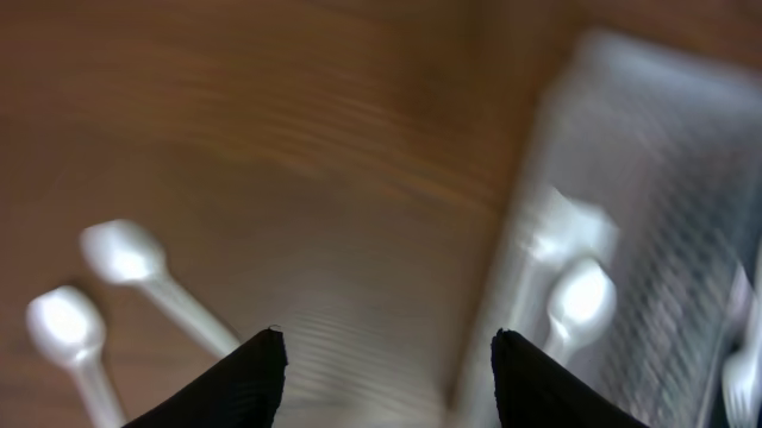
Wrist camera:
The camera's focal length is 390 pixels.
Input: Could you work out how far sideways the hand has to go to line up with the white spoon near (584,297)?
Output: I'd say 17.1 cm right.
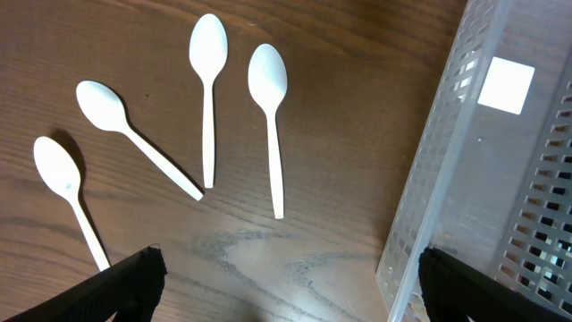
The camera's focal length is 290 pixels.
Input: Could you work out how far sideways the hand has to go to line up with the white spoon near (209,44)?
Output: I'd say 7.6 cm left.
